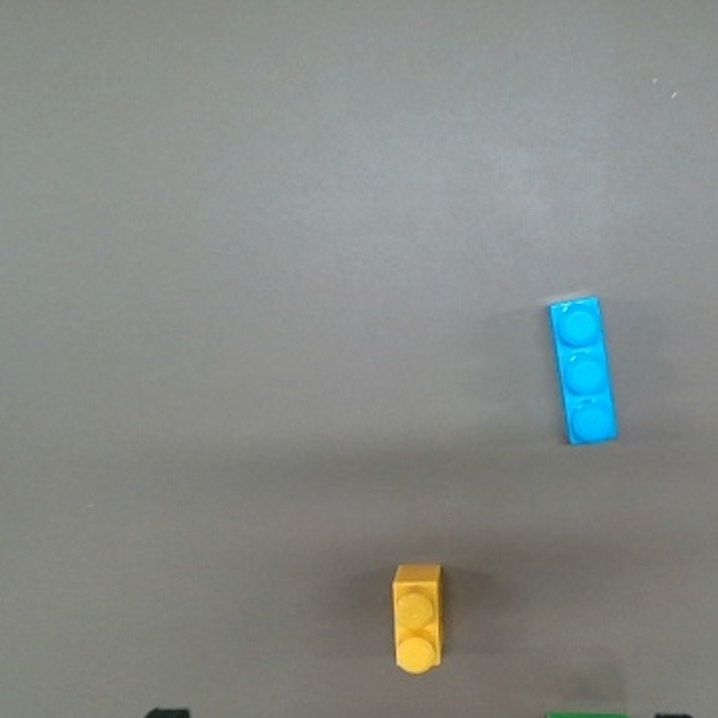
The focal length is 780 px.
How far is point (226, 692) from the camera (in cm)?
59.4
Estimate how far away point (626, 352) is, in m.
0.549
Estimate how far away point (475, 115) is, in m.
0.522
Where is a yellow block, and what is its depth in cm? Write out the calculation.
Pixel: (417, 586)
Endpoints: (417, 566), (417, 672)
Apparent size = 672 − 566 = 106 px
Actual size ≈ 7.3 cm
Distance from the camera = focal length × actual size ÷ apparent size = 780 × 7.3 ÷ 106 = 53.7 cm
